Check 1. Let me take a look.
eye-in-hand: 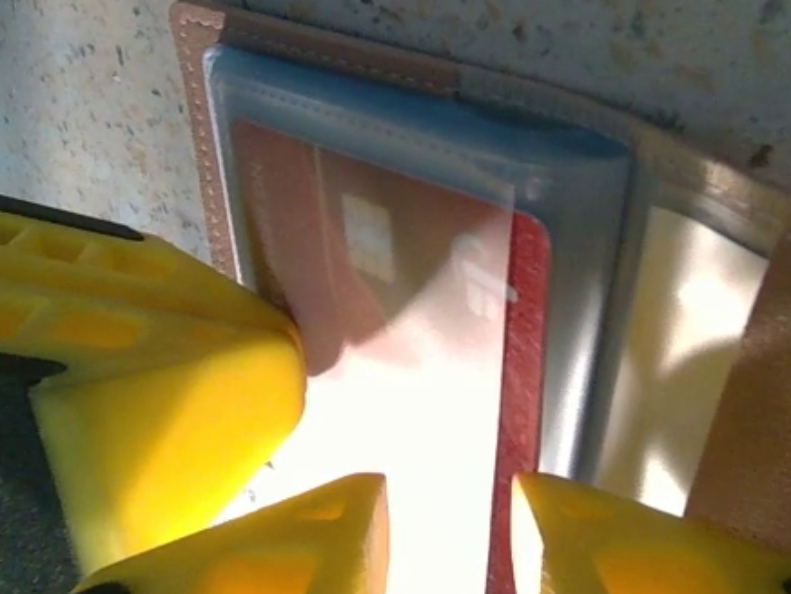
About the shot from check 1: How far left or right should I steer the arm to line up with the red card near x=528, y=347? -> Close to 9 millimeters right.
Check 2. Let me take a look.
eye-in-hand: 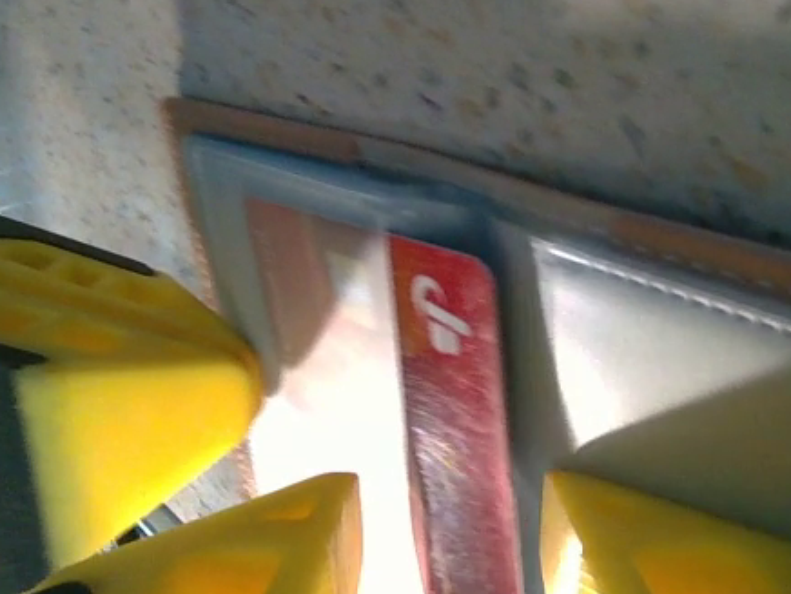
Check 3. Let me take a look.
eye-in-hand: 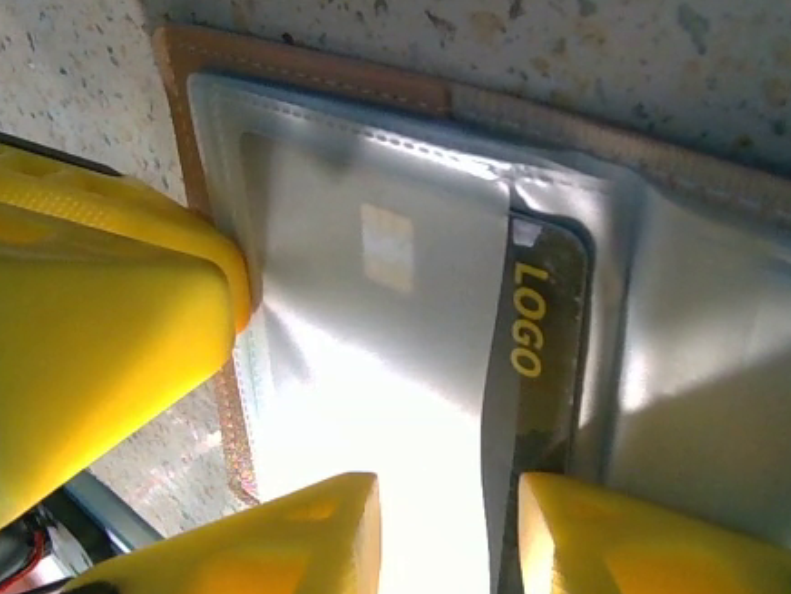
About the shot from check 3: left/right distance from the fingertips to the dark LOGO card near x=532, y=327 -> 9 millimeters right, approximately.
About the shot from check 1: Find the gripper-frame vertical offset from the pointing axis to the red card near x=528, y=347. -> Jog 24 millimeters up.
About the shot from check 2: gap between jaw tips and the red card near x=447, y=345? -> Looks like 21 millimeters.
